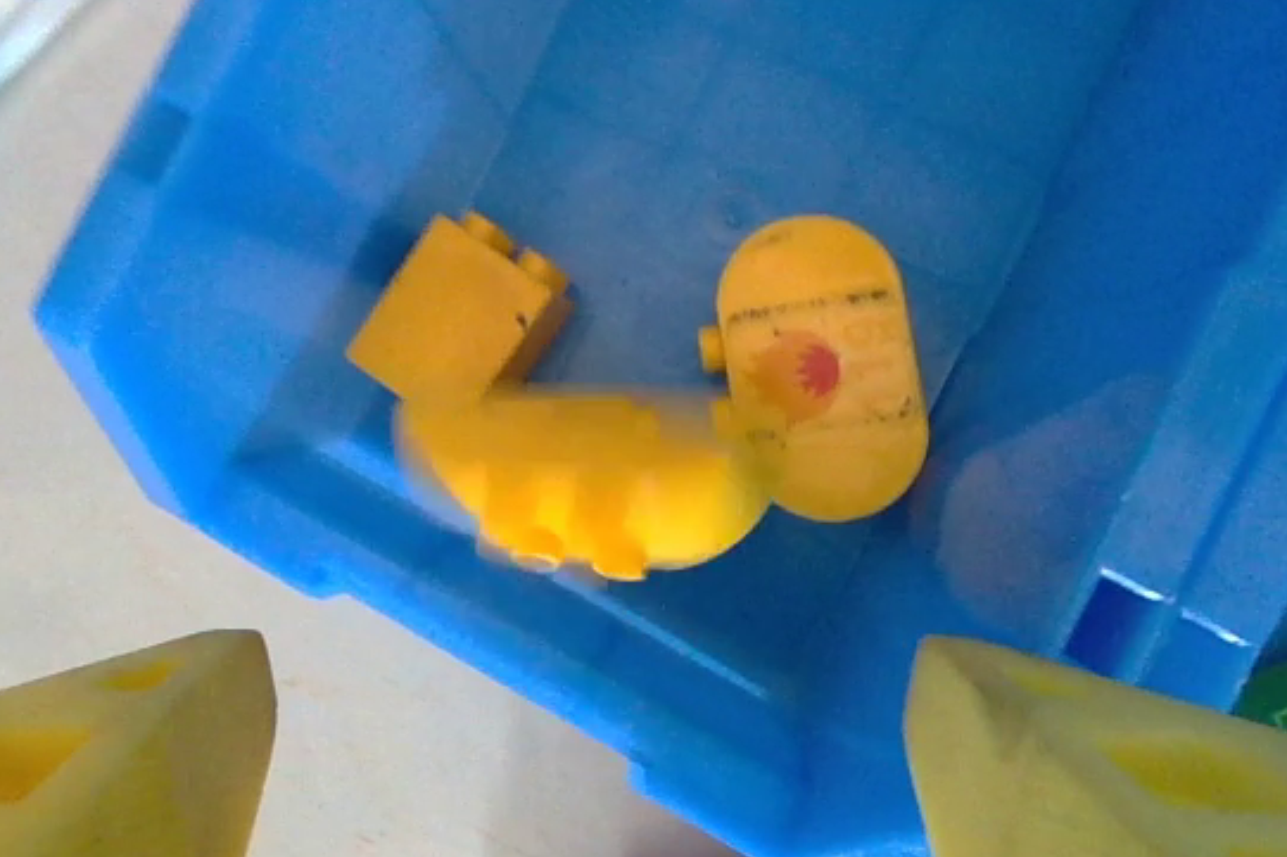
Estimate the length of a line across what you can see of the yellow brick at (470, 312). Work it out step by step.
True size ≈ 3.8 cm
Opposite edges: (414, 397), (512, 251)
Size in the image = √((512 − 414)² + (397 − 251)²) = 176 px
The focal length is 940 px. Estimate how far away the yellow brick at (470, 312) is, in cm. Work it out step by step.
Distance = focal length × true size / size in the image = 940 × 3.8 / 176 = 20.3 cm
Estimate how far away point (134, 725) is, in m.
0.071
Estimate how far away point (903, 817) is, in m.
0.127
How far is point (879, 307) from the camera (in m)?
0.187
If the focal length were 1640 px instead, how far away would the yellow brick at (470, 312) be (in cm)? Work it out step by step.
Distance = focal length × true size / size in the image = 1640 × 3.8 / 176 = 35.4 cm
